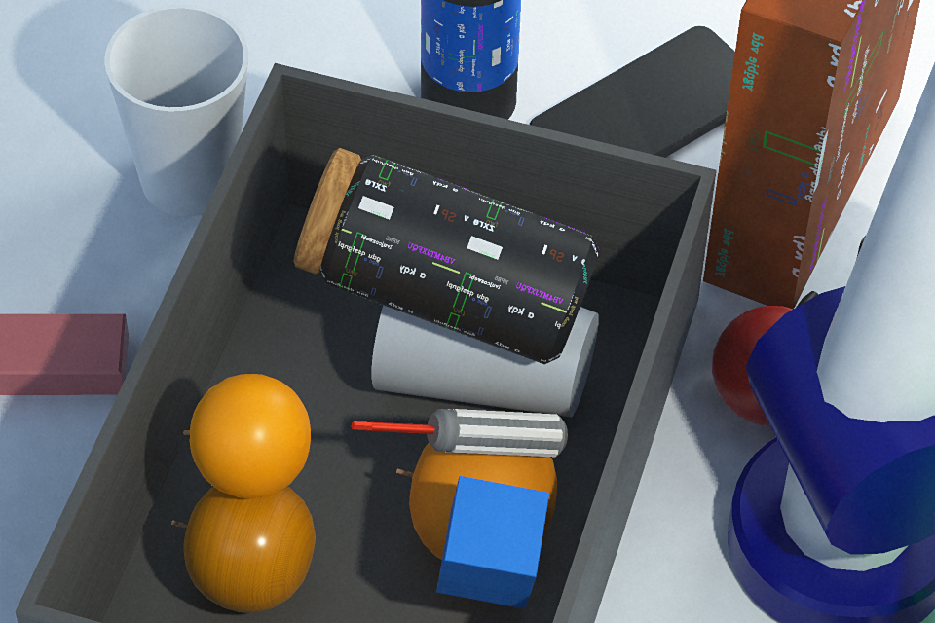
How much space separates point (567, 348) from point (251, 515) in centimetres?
20.1

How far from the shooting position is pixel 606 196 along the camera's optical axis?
154.3cm

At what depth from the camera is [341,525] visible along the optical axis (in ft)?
4.928

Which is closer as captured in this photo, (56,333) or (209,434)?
(209,434)

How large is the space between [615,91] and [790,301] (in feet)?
0.630

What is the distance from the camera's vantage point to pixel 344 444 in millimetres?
1535

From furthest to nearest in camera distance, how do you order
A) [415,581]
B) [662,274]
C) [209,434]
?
[662,274], [415,581], [209,434]

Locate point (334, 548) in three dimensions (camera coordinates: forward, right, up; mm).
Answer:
(1493, -73, -130)

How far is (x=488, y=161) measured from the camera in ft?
5.087

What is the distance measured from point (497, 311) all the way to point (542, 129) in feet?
0.467

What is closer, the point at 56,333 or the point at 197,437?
the point at 197,437

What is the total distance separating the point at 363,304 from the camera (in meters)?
1.594

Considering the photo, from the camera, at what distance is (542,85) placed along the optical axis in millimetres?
1704

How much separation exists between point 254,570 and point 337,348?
0.198 m

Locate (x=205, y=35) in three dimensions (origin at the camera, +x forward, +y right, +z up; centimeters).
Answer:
(160.0, -15.4, 16.3)

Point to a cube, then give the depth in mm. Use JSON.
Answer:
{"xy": [493, 542], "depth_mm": 1371}

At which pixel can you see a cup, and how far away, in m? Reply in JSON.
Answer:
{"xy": [179, 75], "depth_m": 1.625}

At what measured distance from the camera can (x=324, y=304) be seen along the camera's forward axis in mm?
1594

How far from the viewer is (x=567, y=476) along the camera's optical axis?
152.4cm
